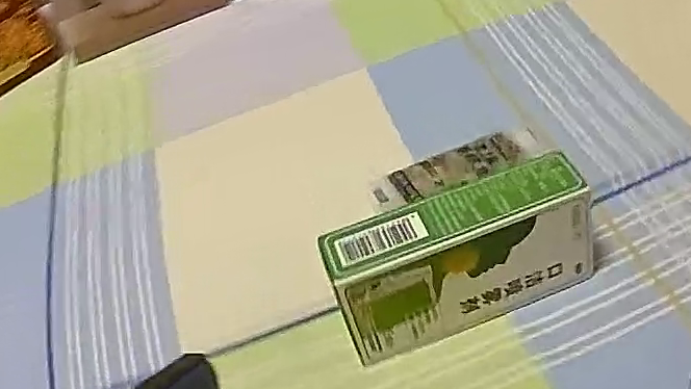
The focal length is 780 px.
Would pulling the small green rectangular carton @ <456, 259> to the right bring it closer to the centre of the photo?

no

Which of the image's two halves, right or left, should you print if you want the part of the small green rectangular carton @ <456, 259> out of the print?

left

